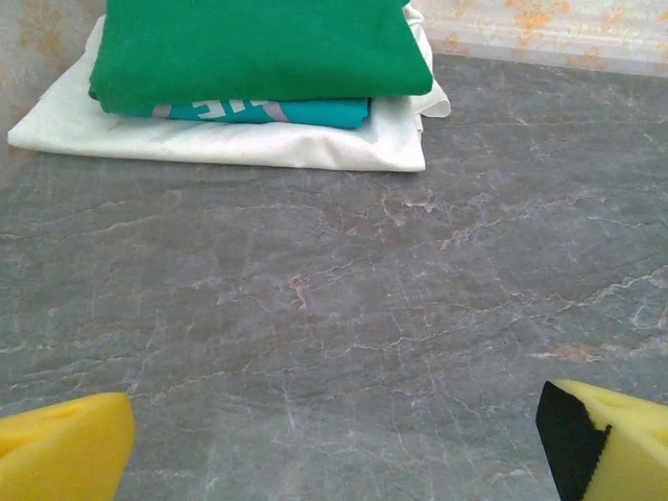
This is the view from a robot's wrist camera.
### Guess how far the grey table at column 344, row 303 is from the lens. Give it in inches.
9.3 inches

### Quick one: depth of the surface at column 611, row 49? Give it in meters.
0.415 meters

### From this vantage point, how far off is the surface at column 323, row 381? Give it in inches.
8.2 inches

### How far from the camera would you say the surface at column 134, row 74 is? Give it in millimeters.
276 millimeters

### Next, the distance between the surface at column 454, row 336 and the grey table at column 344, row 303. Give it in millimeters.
63 millimeters

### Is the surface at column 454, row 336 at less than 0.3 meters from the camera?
yes

